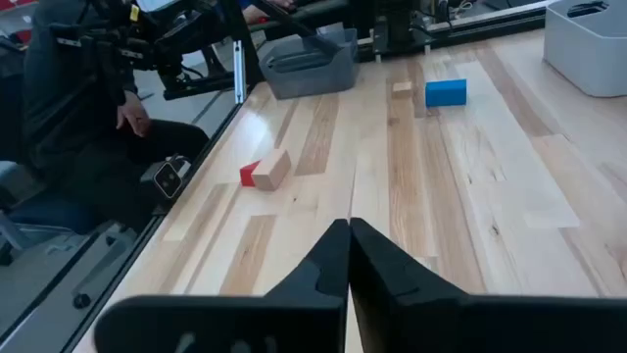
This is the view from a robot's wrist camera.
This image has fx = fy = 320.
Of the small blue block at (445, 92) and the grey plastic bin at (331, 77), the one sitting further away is the grey plastic bin.
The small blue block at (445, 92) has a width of 1.5 inches.
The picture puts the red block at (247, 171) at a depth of 18.2 inches.
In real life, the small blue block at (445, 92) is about 2.3 inches long.
